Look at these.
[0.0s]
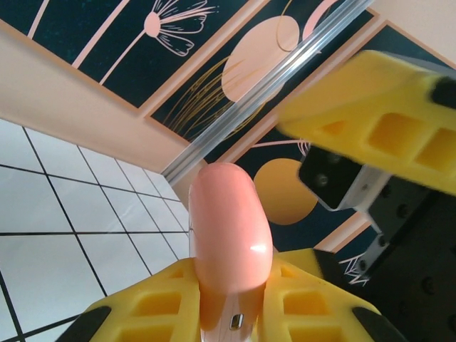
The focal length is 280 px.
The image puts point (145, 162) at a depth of 737 millimetres.
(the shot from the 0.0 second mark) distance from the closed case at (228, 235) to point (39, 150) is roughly 439 millimetres
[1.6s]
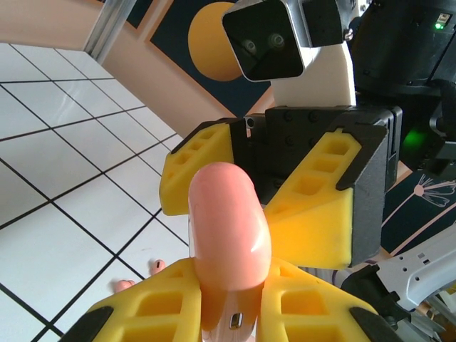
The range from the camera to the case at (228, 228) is 71 millimetres.
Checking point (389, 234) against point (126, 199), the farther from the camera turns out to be point (389, 234).
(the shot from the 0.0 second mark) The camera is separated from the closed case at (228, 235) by 69 millimetres.
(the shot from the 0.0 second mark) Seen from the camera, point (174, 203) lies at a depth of 698 millimetres.
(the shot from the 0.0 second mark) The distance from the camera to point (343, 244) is 678 millimetres.
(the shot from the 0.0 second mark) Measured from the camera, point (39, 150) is 409 millimetres away.
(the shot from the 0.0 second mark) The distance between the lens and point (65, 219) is 353 millimetres.
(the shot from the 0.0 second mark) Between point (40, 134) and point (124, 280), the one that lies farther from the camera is point (40, 134).
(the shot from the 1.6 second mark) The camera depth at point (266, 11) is 133 millimetres.
